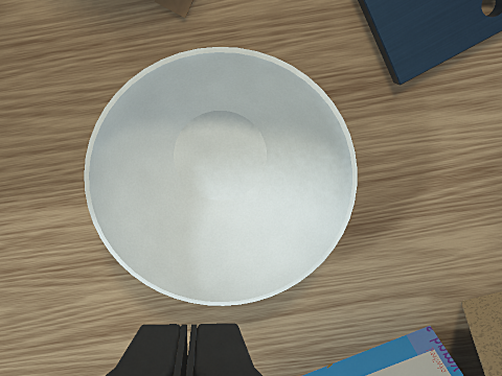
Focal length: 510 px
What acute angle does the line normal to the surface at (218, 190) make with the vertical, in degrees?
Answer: 0
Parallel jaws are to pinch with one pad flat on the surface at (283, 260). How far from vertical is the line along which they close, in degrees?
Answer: 66
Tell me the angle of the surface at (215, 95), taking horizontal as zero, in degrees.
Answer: 46
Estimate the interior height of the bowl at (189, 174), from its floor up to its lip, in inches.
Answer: 1.8
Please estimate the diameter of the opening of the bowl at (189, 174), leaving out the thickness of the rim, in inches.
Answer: 3.9
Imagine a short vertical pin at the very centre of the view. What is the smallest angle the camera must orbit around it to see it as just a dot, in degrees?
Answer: 19
